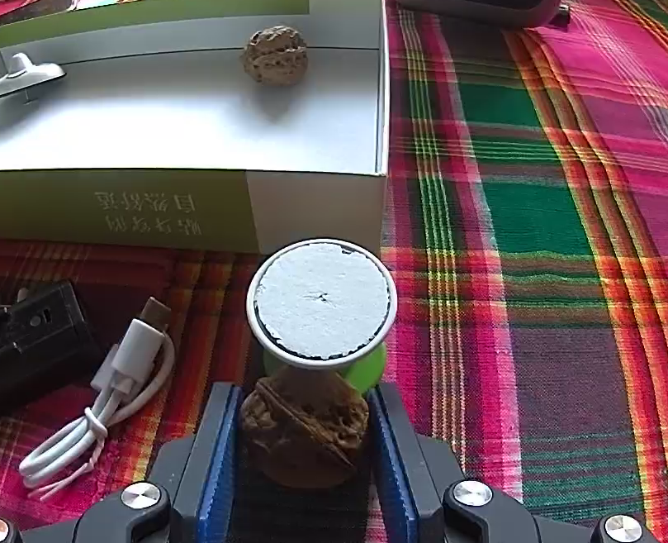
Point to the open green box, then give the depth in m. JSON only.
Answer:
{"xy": [56, 208], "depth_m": 0.148}

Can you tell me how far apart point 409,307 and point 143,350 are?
7.6 cm

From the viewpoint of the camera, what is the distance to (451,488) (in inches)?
3.13

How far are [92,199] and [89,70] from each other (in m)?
0.15

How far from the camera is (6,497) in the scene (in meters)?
0.11

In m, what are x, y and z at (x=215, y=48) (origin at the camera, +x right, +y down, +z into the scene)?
(-0.061, -0.119, 0.247)

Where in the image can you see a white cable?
(106,402)

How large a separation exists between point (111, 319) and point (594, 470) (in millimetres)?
146

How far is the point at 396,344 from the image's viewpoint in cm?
14.1

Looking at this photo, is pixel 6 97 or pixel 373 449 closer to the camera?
pixel 373 449

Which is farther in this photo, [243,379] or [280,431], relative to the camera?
[243,379]

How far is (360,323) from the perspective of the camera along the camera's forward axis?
4.30 inches

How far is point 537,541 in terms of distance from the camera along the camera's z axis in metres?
0.07

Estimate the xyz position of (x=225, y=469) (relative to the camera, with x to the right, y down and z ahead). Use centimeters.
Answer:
(-2.0, 3.8, 9.1)

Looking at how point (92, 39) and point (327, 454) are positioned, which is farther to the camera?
point (92, 39)

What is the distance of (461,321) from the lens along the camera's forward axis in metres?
0.15

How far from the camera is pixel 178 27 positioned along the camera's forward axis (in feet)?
0.79

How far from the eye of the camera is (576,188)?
0.597ft

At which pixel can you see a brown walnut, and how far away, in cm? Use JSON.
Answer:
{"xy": [304, 435], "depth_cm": 10.2}

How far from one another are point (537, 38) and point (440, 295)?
210mm
